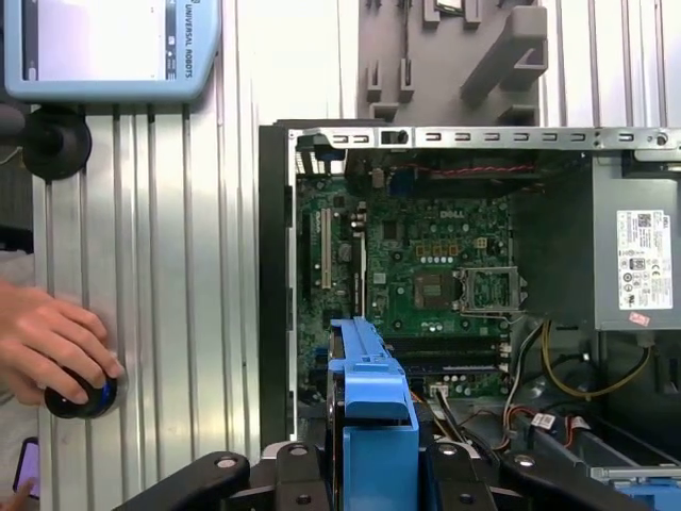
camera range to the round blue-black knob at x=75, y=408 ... 42.2 centimetres
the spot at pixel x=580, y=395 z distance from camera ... 42.0 centimetres
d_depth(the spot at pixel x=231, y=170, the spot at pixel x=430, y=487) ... 38.2 centimetres
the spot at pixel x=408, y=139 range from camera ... 31.0 centimetres
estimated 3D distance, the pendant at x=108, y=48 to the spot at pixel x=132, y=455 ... 45.3 centimetres
